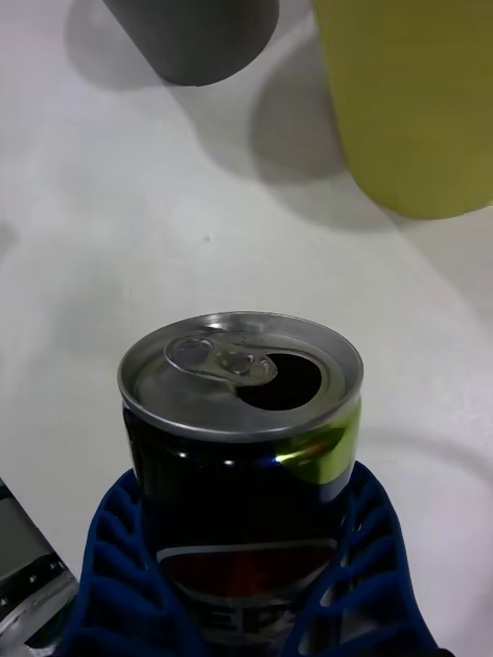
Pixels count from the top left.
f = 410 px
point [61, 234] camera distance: 17.1in
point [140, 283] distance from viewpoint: 15.6in
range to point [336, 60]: 8.4in
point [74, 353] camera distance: 15.7in
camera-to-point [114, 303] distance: 15.7in
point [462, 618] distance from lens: 10.9in
